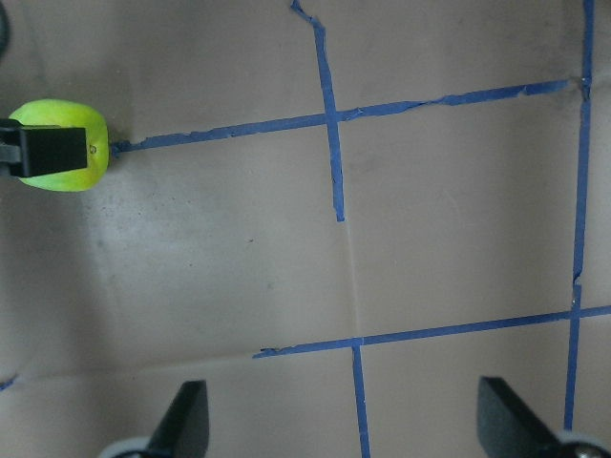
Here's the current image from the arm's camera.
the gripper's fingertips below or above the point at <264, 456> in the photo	Above
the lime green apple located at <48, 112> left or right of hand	Left
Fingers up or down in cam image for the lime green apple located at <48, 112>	Up
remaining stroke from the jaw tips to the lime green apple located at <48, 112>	20.4 cm
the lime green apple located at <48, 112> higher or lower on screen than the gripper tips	Higher
